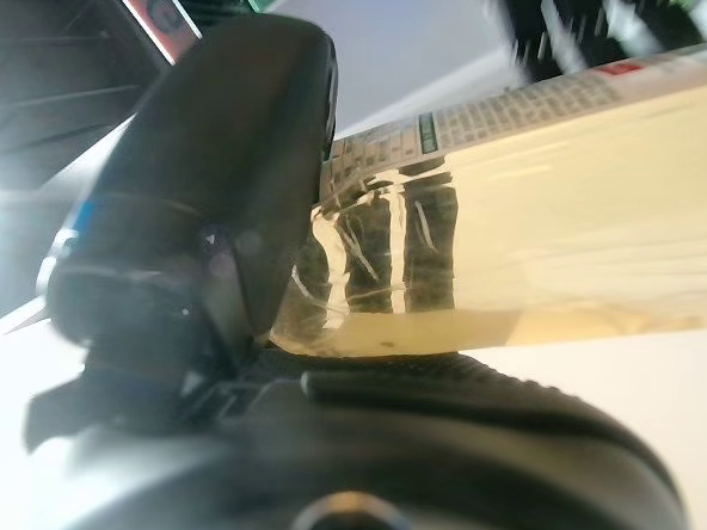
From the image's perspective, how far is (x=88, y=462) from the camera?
47 millimetres

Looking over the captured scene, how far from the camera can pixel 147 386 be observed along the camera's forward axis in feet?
0.172

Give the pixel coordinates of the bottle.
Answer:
(536, 234)

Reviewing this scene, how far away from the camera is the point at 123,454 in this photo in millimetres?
47

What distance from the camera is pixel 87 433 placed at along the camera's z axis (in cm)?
5.0

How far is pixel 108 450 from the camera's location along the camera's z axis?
0.157ft

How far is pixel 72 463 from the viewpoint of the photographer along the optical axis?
1.87 inches

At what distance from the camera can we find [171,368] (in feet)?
0.172
